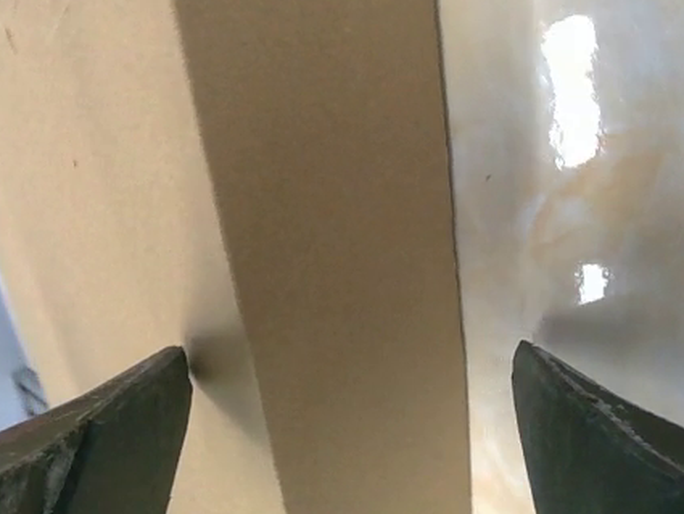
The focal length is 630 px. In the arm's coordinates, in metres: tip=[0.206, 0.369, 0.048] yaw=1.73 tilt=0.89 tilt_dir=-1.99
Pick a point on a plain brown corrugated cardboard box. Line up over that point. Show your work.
Plain brown corrugated cardboard box: pixel (187, 74)
Spot straight below the gripper: (352, 360)
Error right in the image ≈ -0.010 m
Error up in the image ≈ 0.066 m
Image right, in the arm's axes = (cos(yaw), sin(yaw)) = (cos(1.73), sin(1.73)) = (-0.159, 0.987)
Image up, in the arm's axes = (-sin(yaw), cos(yaw)) = (-0.987, -0.159)
Move = error right × image right + error up × image up = -0.010 × (-0.159, 0.987) + 0.066 × (-0.987, -0.159) = (-0.064, -0.020) m
Goal = tip + move = (0.206, 0.369) + (-0.064, -0.020) = (0.142, 0.349) m
Length of the move = √((-0.064)² + (-0.020)²) = 0.067 m
Already lined up (within 0.02 m)? 0.067 ≥ 0.02, so no
